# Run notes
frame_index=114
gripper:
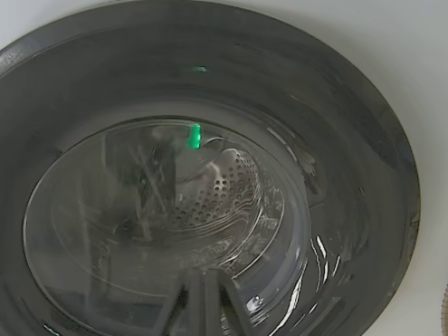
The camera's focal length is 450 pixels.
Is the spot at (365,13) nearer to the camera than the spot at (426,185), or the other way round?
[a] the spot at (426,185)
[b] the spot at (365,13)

[b] the spot at (365,13)

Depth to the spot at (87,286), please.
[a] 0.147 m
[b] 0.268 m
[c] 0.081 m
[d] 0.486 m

[d] 0.486 m

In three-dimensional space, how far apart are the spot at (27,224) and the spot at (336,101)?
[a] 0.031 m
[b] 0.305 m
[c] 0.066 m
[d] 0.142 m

[b] 0.305 m

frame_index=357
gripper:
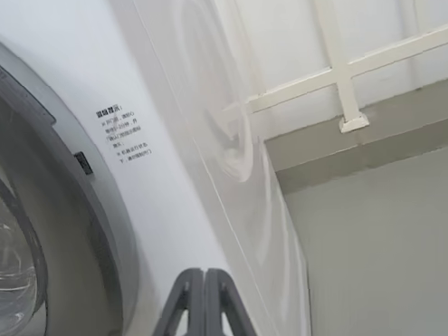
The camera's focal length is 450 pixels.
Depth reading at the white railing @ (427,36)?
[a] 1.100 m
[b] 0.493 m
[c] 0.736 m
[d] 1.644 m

[a] 1.100 m

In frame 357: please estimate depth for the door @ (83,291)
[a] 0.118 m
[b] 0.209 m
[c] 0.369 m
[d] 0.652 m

[c] 0.369 m

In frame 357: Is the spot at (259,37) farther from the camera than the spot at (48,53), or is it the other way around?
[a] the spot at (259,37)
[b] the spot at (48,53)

[a] the spot at (259,37)

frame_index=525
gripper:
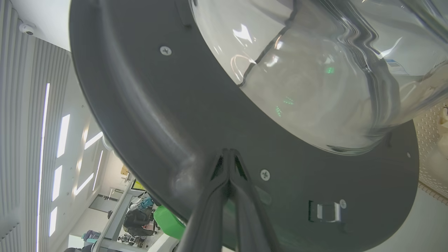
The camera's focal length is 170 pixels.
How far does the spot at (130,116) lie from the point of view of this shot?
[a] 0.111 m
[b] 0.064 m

[a] 0.111 m

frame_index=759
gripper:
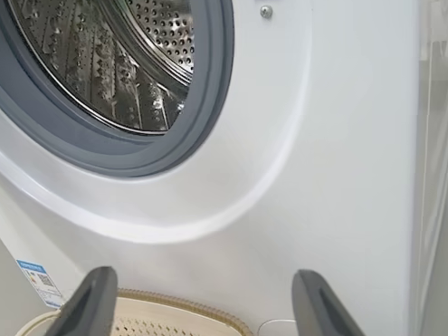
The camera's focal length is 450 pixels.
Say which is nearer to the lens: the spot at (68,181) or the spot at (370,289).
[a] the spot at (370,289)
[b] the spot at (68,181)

[a] the spot at (370,289)

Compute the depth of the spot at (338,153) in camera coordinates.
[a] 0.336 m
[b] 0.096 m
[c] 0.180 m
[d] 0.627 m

[a] 0.336 m

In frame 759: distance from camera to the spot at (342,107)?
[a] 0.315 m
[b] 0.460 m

[a] 0.315 m

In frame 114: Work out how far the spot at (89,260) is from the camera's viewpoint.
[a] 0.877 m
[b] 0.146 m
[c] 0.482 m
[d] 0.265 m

[c] 0.482 m

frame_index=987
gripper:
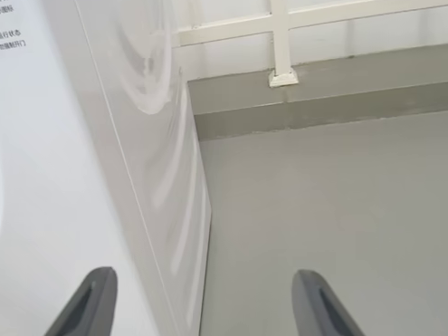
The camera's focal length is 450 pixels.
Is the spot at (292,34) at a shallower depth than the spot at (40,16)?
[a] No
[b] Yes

[a] No

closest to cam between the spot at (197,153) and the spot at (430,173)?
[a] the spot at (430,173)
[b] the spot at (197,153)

[b] the spot at (197,153)

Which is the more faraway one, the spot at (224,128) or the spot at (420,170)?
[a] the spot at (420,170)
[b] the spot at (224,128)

[b] the spot at (224,128)

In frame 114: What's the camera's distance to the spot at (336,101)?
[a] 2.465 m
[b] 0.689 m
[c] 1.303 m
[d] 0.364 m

[d] 0.364 m

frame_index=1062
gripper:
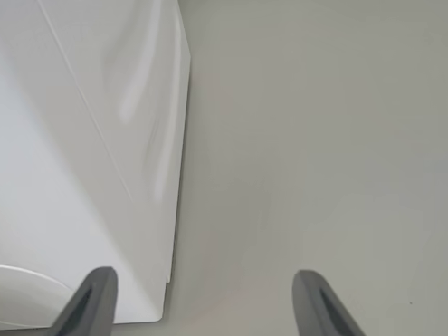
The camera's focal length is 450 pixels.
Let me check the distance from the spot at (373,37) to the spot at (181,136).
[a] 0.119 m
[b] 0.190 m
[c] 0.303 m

[c] 0.303 m

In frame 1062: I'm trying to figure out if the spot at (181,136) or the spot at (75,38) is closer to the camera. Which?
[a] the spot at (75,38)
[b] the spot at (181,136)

[a] the spot at (75,38)

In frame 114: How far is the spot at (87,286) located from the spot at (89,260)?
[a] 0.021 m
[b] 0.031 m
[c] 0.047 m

[b] 0.031 m

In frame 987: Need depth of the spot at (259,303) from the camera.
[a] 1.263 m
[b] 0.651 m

[b] 0.651 m

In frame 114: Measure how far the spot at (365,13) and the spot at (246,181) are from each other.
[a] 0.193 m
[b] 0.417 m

[a] 0.193 m

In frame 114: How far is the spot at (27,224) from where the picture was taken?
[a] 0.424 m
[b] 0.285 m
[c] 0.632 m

[a] 0.424 m

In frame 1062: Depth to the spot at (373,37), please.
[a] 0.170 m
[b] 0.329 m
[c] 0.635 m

[c] 0.635 m

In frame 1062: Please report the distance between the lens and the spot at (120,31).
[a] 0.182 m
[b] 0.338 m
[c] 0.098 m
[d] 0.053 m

[b] 0.338 m

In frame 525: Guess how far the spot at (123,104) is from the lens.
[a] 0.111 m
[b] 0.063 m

[a] 0.111 m

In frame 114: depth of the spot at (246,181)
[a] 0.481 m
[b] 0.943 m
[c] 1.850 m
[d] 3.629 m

[a] 0.481 m

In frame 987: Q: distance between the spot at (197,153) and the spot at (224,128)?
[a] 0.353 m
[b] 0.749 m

[a] 0.353 m

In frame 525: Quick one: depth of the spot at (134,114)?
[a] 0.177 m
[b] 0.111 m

[b] 0.111 m

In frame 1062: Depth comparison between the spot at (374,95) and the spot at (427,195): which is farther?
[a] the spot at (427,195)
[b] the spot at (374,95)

[b] the spot at (374,95)

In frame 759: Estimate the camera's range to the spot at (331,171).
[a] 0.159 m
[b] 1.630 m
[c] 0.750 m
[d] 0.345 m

[d] 0.345 m

